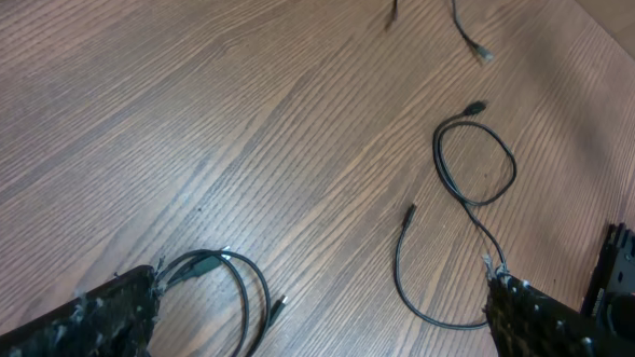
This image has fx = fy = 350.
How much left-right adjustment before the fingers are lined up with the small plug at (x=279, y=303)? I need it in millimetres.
Left by 47 mm
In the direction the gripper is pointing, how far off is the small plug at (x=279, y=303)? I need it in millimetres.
~177 mm
